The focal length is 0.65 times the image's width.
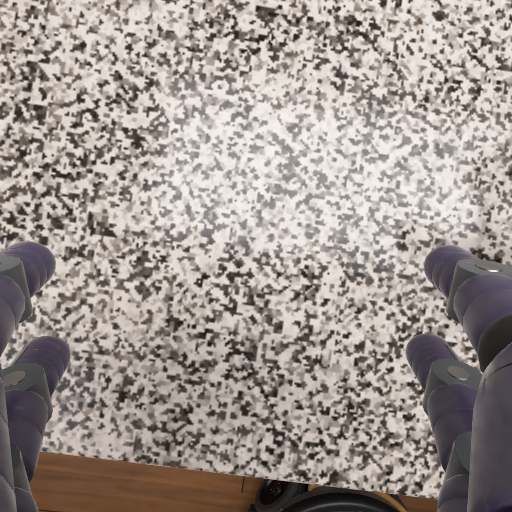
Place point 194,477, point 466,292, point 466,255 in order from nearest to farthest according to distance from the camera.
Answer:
point 466,292 → point 466,255 → point 194,477

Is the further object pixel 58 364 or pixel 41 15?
pixel 41 15

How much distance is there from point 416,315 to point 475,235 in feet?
0.289

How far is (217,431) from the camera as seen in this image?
29.0 cm

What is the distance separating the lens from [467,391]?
0.122 meters

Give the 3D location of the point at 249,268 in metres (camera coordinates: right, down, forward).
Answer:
(-0.006, 0.011, 0.292)

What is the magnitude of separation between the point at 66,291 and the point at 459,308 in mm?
287

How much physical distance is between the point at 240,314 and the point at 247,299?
14 millimetres

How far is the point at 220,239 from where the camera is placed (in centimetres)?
29.2

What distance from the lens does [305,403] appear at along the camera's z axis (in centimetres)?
29.3

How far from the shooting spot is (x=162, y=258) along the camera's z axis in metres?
0.290

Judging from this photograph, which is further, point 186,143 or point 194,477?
point 194,477

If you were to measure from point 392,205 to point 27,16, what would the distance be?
350 millimetres

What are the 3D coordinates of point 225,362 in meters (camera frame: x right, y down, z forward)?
(-0.026, 0.091, 0.291)

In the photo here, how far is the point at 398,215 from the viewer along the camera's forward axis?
11.71 inches

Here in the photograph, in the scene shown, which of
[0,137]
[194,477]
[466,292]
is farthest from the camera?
[194,477]

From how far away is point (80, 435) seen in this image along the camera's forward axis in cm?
28.6

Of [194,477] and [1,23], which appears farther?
[194,477]

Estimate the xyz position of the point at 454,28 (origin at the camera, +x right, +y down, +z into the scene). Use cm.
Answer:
(17.6, -20.1, 30.1)

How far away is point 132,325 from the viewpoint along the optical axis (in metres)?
0.288

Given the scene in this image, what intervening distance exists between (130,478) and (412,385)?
48.47 inches

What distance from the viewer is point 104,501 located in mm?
1167

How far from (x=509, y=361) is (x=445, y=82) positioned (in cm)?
31.2
